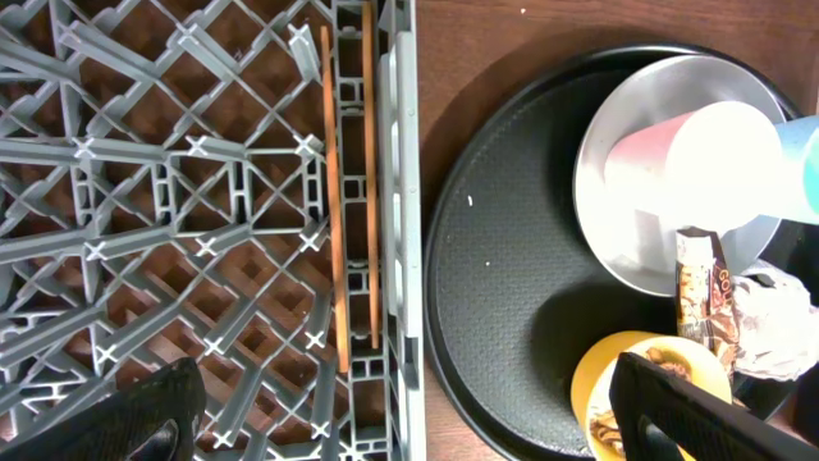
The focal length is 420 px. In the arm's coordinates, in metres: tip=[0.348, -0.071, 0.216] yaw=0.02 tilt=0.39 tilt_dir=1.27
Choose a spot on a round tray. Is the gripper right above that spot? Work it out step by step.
Round tray: pixel (512, 282)
Spot straight below the gripper: (372, 252)
Offset right in the image ≈ 0.112 m
Offset up in the image ≈ -0.028 m
Image right, in the arm's axes = (cos(yaw), sin(yaw)) = (cos(0.02), sin(0.02)) = (1.000, 0.020)
Image up, in the arm's axes = (-sin(yaw), cos(yaw)) = (-0.020, 1.000)
Move = offset right × image right + offset up × image up = 0.112 × (1.000, 0.020) + (-0.028) × (-0.020, 1.000) = (0.113, -0.026) m
Target = tip + move = (0.348, -0.071) + (0.113, -0.026) = (0.461, -0.097) m
Length of the move = √(0.113² + (-0.026)²) = 0.116 m
Lined up (within 0.02 m)? 0.116 ≥ 0.02, so no
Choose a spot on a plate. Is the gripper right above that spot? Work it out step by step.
Plate: pixel (627, 243)
Spot straight below the gripper: (372, 252)
Offset right in the image ≈ 0.209 m
Offset up in the image ≈ 0.004 m
Image right, in the arm's axes = (cos(yaw), sin(yaw)) = (cos(0.02), sin(0.02)) = (1.000, 0.020)
Image up, in the arm's axes = (-sin(yaw), cos(yaw)) = (-0.020, 1.000)
Move = offset right × image right + offset up × image up = 0.209 × (1.000, 0.020) + 0.004 × (-0.020, 1.000) = (0.209, 0.008) m
Target = tip + move = (0.348, -0.071) + (0.209, 0.008) = (0.557, -0.063) m
Length of the move = √(0.209² + 0.008²) = 0.209 m
Lined up (within 0.02 m)? 0.209 ≥ 0.02, so no
